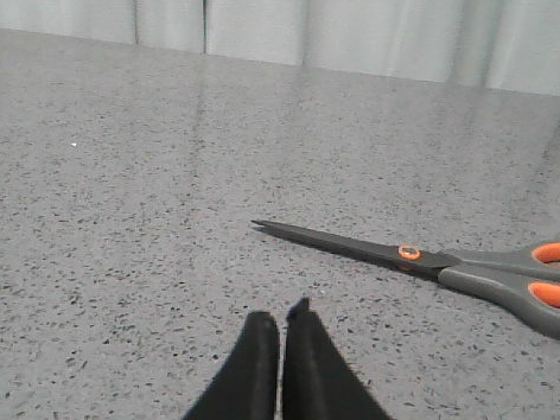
straight-line distance point 180,38 to the whole scissors seen at 472,278 (centimetres)	43.4
farther target (point 160,360, point 525,333)	point 525,333
d(point 490,361, point 326,20) (centimetres)	44.5
